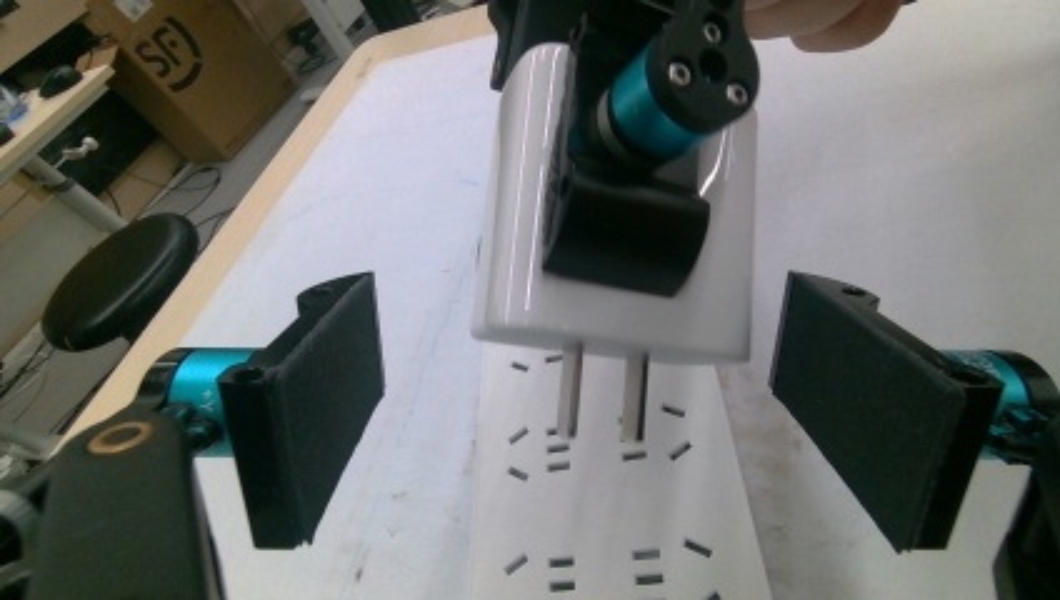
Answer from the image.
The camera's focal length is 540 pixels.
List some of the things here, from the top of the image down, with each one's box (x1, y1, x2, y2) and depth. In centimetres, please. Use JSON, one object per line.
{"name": "brown cardboard box", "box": [85, 0, 295, 162], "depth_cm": 236.7}
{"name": "brown cardboard box", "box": [75, 40, 120, 72], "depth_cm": 210.4}
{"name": "black computer mouse", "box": [40, 65, 82, 98], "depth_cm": 158.2}
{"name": "black round stool", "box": [40, 212, 200, 352], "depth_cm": 100.6}
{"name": "white power strip", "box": [472, 345, 770, 600], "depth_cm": 16.6}

